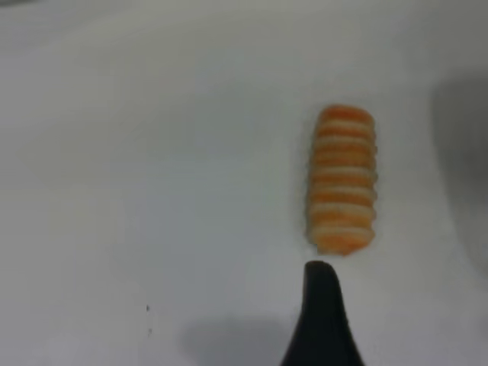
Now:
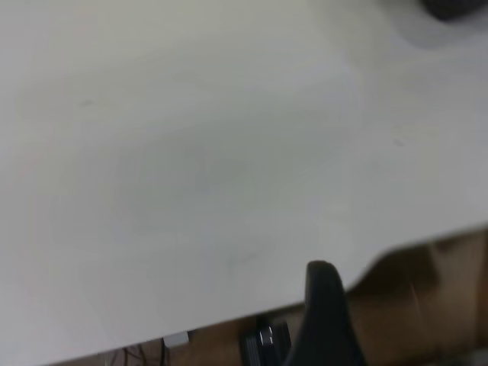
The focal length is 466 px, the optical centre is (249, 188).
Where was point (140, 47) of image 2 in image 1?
[204, 248]
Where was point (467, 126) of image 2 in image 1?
out of view
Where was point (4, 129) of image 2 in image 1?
[63, 330]
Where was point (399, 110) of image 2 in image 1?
[470, 349]
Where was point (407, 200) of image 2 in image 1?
out of view
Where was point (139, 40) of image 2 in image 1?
[203, 239]
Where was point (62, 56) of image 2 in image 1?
[126, 252]
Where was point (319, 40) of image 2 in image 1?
[388, 257]
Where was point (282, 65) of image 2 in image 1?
[347, 282]
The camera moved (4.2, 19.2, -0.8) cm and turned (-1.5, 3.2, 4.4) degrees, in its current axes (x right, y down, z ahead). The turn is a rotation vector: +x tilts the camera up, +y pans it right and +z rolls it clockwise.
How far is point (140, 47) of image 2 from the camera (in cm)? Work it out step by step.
Match in image 1: (204, 248)
Lens distortion: small
Corrected for the turn = (204, 248) rotated by (1.5, -3.2, -4.4) degrees = (182, 240)
Parallax in y = 240 - 47 = 193 px
Pixels from centre = 240 - 188 = 52 px
Depth = (focal length × move down - pixels from centre × move ahead) / parallax = (466 × 19.2 - 52 × (-0.8)) / 193 = (8947.2 - (-41.6)) / 193 = 8988.8 / 193 = 46.6 cm
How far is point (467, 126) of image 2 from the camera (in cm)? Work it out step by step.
Match in image 1: out of view, so can't triangulate
Estimated depth ≈ 44.0 cm
